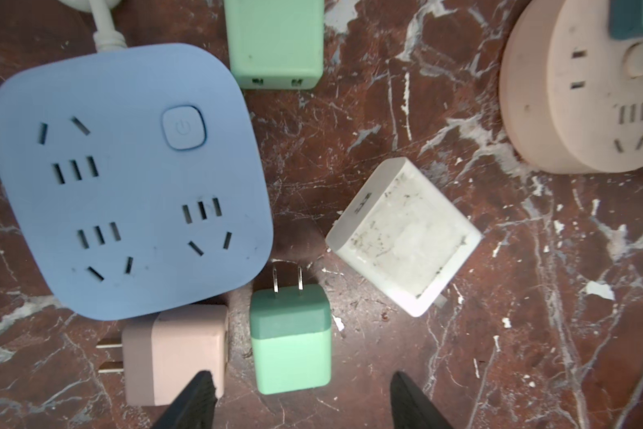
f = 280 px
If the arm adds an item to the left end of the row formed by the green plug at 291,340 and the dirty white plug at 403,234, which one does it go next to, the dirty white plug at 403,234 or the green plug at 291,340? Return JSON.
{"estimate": "the green plug"}
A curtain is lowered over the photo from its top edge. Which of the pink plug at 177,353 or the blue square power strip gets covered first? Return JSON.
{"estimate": "the blue square power strip"}
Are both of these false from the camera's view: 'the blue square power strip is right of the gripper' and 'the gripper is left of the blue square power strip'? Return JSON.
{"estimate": "yes"}
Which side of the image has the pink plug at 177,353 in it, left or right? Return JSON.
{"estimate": "left"}
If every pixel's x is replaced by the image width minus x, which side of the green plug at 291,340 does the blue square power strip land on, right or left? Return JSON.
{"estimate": "right"}
